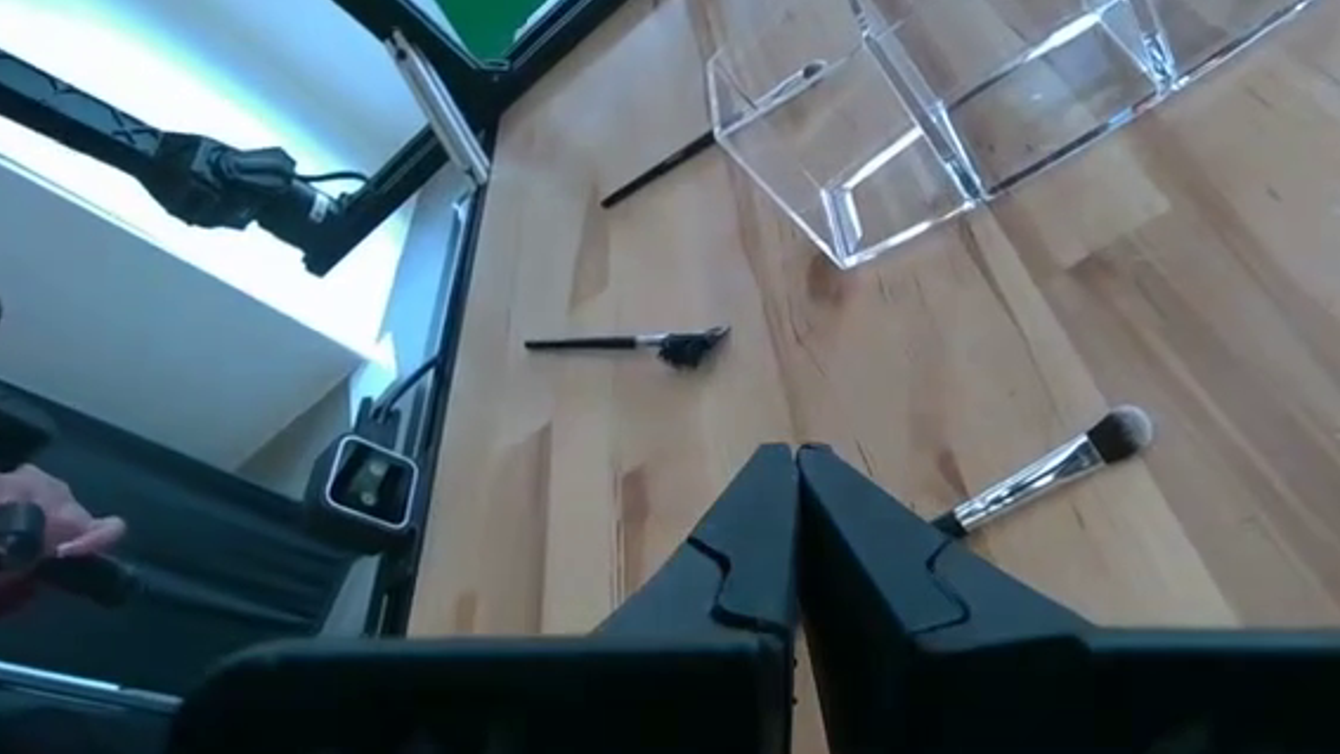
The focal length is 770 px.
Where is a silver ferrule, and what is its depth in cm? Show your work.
Position in the image: (1071, 459)
Endpoints: (956, 519), (1095, 449)
Size in pixels = sqrt((1095 - 956)^2 + (519 - 449)^2) = 156 px
Actual size ≈ 4.1 cm
Depth = focal length * actual size / size in pixels = 770 * 4.1 / 156 = 20.2 cm
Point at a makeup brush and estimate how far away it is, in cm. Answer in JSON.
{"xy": [1119, 436], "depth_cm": 19.5}
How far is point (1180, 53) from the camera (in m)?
0.25
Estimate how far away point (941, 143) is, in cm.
30.2
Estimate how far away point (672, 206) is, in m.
0.41
